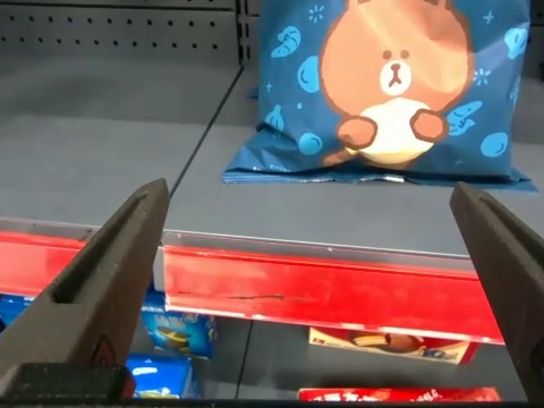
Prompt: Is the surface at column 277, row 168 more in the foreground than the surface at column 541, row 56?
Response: yep

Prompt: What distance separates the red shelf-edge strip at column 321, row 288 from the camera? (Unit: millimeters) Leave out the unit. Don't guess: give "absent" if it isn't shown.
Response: 206

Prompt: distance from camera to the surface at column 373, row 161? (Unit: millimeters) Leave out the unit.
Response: 227

